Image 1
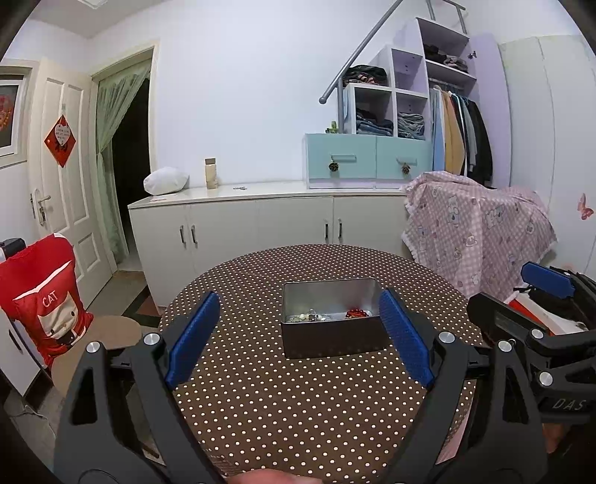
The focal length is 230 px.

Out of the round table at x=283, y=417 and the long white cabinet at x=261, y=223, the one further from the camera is the long white cabinet.
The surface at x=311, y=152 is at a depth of 44 inches.
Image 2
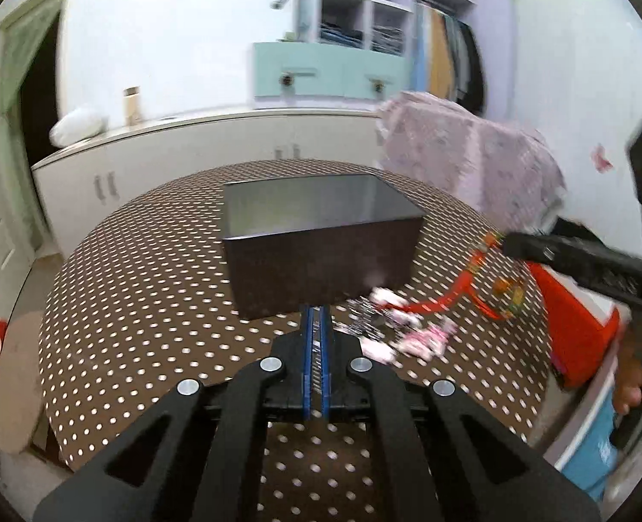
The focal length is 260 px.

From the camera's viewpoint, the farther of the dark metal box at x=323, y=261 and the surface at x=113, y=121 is the surface at x=113, y=121.
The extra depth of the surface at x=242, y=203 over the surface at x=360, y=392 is 5 inches.
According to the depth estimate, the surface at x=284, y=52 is 31 inches from the camera.
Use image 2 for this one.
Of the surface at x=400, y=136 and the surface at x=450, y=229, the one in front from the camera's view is the surface at x=450, y=229.
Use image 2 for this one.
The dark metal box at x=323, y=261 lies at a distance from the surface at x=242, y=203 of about 3 inches.
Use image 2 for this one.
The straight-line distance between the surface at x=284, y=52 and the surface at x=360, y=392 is 44 inches.
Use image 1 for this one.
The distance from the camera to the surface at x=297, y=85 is 51 inches.
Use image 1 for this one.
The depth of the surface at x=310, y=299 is 14 inches.
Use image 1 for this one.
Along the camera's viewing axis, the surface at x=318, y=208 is 44 inches out.
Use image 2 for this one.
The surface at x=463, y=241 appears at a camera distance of 11 inches.
